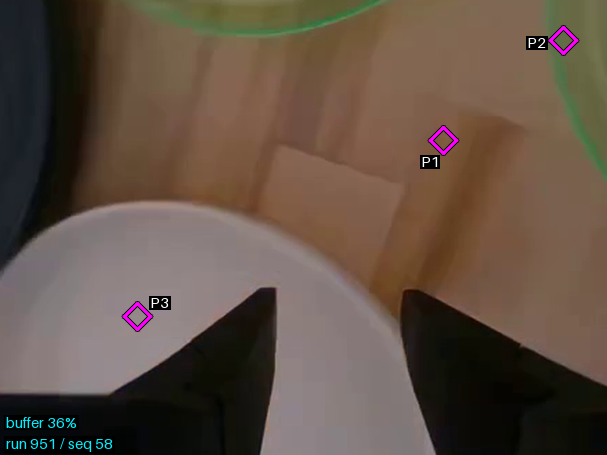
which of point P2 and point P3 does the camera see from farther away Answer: Point P3
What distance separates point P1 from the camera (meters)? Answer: Approximately 0.13 m
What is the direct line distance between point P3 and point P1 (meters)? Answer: Approximately 0.12 m
